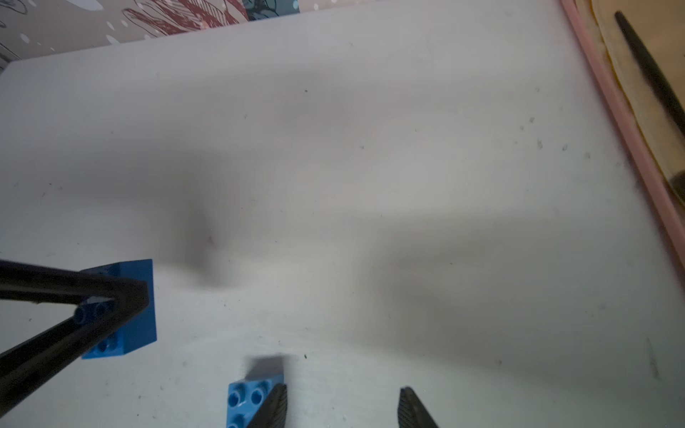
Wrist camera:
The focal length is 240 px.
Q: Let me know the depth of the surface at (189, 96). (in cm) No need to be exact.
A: Its depth is about 31 cm.
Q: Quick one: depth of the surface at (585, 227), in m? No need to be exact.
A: Roughly 0.18 m from the viewpoint.
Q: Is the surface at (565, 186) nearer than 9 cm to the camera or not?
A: No.
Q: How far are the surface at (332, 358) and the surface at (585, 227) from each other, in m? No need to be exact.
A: Around 0.21 m.
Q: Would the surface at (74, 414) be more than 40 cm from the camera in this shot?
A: No.
